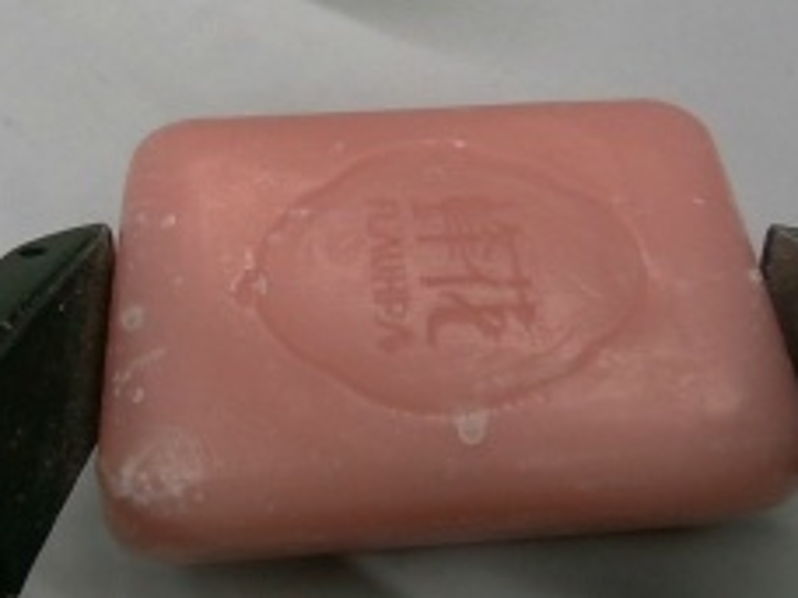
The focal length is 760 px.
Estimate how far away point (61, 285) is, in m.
0.077
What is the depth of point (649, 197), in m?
0.088
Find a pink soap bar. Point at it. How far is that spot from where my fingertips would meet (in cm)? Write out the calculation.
Where the fingertips would meet: pixel (429, 281), depth ~ 11.2 cm
Pink soap bar: pixel (446, 347), depth ~ 8.3 cm
Ahead = object depth - fingertip depth = 8.3 - 11.2 = -2.9 cm
Right of the fingertips ~ 0.0 cm
Down from the fingertips ~ 0.6 cm
Distance = sqrt(ahead**2 + right**2 + down**2) = sqrt((-2.9)**2 + 0.0**2 + 0.6**2) = 3.0 cm
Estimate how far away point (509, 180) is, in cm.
8.2
